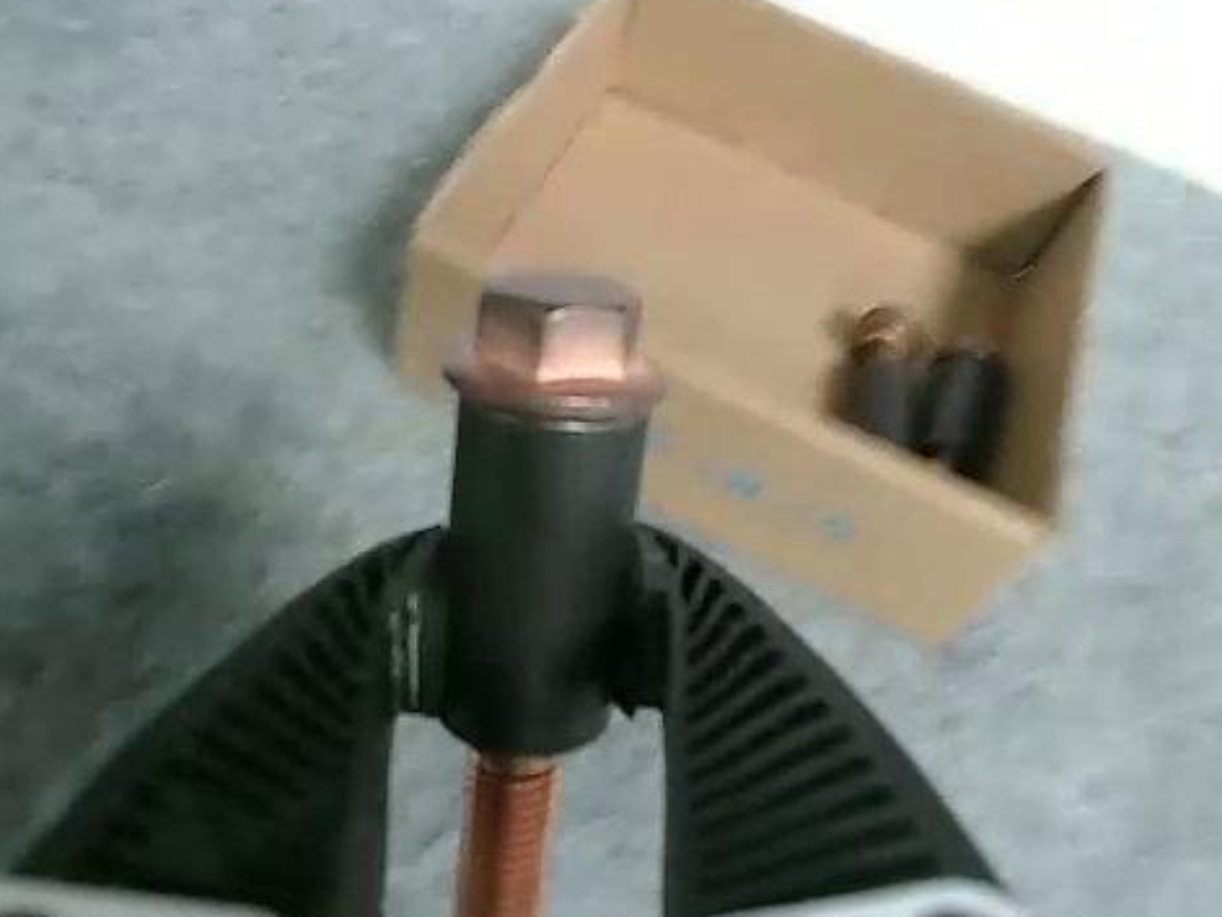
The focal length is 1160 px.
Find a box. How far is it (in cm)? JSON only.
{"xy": [710, 151], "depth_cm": 37.6}
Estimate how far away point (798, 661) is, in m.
0.102
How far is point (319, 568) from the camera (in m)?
0.250
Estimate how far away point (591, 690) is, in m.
0.116
